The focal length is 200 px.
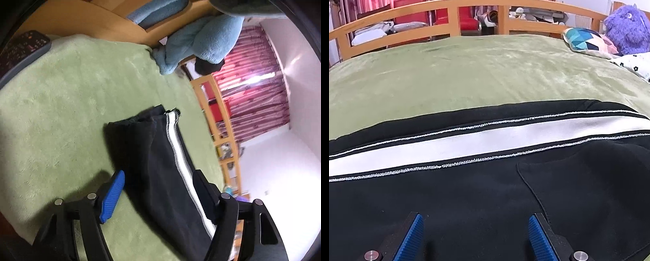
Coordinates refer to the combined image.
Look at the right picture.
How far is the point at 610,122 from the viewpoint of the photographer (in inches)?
9.68

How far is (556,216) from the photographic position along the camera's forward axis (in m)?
0.161

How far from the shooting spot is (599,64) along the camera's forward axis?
2.455 ft

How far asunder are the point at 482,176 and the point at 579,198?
0.342 feet

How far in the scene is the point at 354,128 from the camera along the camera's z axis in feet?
1.144

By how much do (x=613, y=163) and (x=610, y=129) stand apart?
68 mm

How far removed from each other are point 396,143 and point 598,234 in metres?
0.255

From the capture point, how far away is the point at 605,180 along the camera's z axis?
0.606 feet

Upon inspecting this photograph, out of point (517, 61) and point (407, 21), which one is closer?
point (517, 61)

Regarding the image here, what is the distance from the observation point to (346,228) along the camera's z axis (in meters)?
0.152

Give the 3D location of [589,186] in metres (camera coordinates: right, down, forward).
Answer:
(0.106, 0.054, 0.186)

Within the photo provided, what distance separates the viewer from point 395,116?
37.3 centimetres

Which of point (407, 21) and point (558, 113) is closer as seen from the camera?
point (558, 113)

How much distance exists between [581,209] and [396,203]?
18.6 cm

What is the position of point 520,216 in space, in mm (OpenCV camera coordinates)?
(28, 75, 165)

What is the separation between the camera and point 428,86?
19.26 inches

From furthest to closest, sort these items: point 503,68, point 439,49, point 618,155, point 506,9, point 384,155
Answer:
point 506,9 > point 439,49 > point 503,68 > point 384,155 > point 618,155

